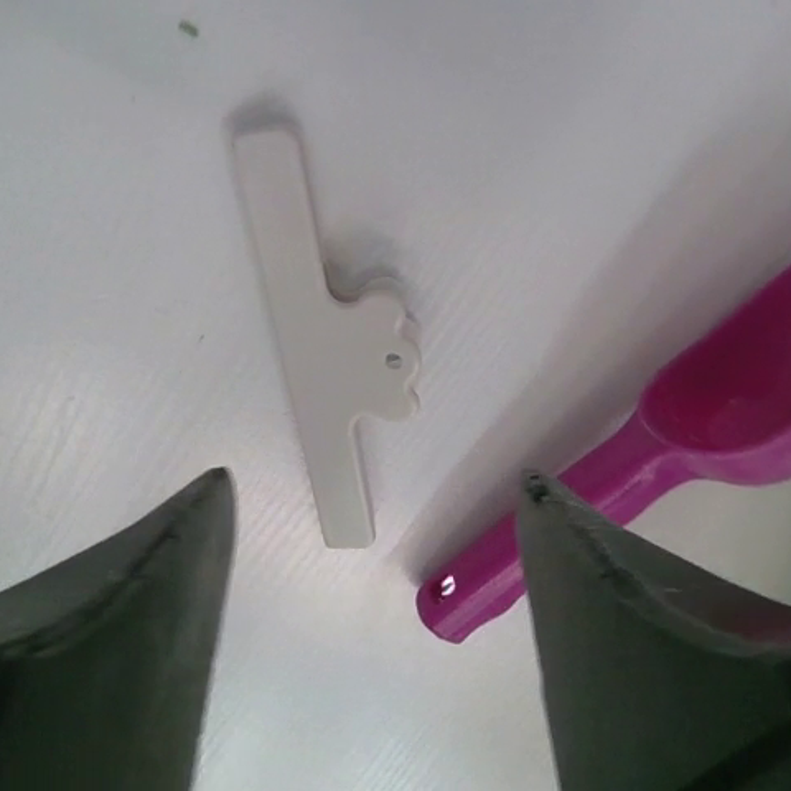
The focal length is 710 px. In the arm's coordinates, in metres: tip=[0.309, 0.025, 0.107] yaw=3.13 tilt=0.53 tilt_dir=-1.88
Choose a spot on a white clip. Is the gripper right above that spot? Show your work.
White clip: pixel (346, 346)
Where the gripper would land: (330, 354)
Error right in the picture ≈ 0.005 m
Error up in the picture ≈ 0.002 m
Picture right, in the arm's axes = (cos(yaw), sin(yaw)) = (cos(3.13), sin(3.13)) = (-1.000, 0.012)
Picture up, in the arm's axes = (-sin(yaw), cos(yaw)) = (-0.012, -1.000)
Move = error right * picture right + error up * picture up = 0.005 * (-1.000, 0.012) + 0.002 * (-0.012, -1.000) = (-0.005, -0.002) m
Goal = tip + move = (0.309, 0.025) + (-0.005, -0.002) = (0.304, 0.023) m
Length of the move = sqrt((-0.005)^2 + (-0.002)^2) = 0.005 m
Lined up (within 0.02 m)? 0.005 < 0.02, so yes
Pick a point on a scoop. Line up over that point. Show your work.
Scoop: pixel (760, 396)
Where the gripper would land: (330, 354)
Error right in the picture ≈ 0.138 m
Error up in the picture ≈ -0.013 m
Picture right, in the arm's axes = (cos(yaw), sin(yaw)) = (cos(3.13), sin(3.13)) = (-1.000, 0.012)
Picture up, in the arm's axes = (-sin(yaw), cos(yaw)) = (-0.012, -1.000)
Move = error right * picture right + error up * picture up = 0.138 * (-1.000, 0.012) + (-0.013) * (-0.012, -1.000) = (-0.138, 0.015) m
Goal = tip + move = (0.309, 0.025) + (-0.138, 0.015) = (0.171, 0.040) m
Length of the move = sqrt((-0.138)^2 + 0.015^2) = 0.139 m
Lined up already (within 0.02 m)? 0.139 >= 0.02, so no
